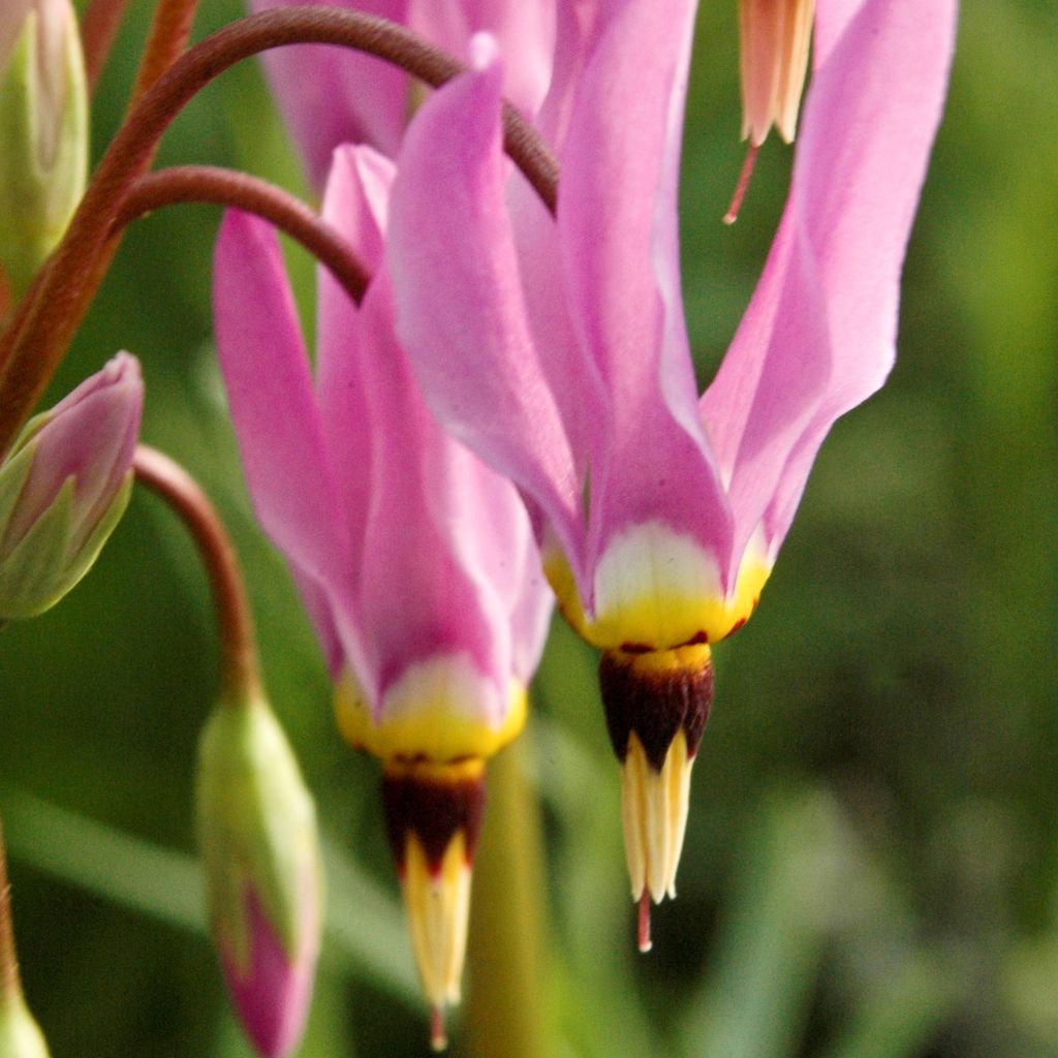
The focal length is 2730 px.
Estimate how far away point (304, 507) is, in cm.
10.4
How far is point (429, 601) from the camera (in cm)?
10.8
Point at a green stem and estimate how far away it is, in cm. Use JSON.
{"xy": [217, 569], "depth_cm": 11.2}
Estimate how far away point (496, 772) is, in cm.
13.3
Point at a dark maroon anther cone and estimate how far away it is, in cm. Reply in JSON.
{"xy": [655, 701], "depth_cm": 9.4}
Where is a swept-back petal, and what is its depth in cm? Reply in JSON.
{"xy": [473, 299], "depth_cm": 8.8}
